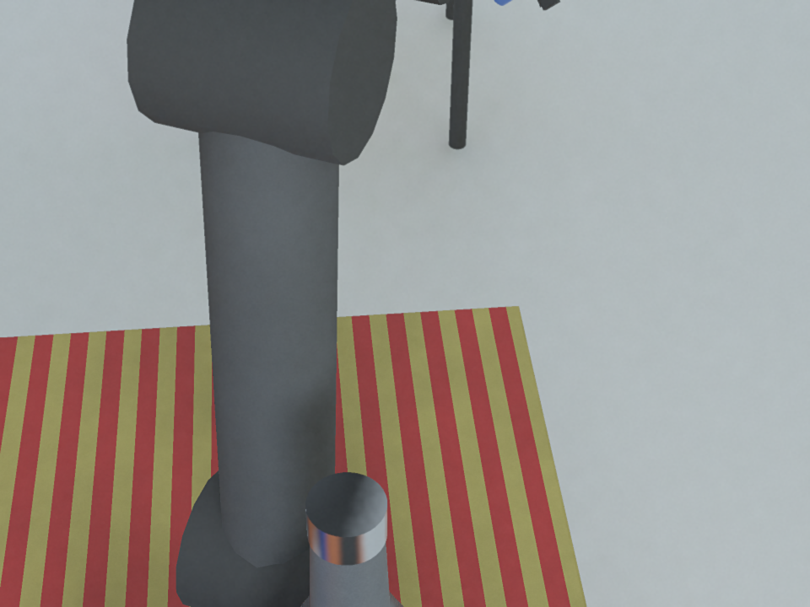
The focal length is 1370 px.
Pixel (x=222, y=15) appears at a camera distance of 46.2 centimeters.
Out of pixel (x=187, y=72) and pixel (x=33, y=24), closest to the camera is pixel (x=187, y=72).
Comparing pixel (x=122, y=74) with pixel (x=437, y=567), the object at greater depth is pixel (x=122, y=74).
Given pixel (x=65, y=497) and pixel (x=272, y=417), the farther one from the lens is pixel (x=65, y=497).
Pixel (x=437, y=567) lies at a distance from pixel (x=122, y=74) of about 165.6 centimeters.
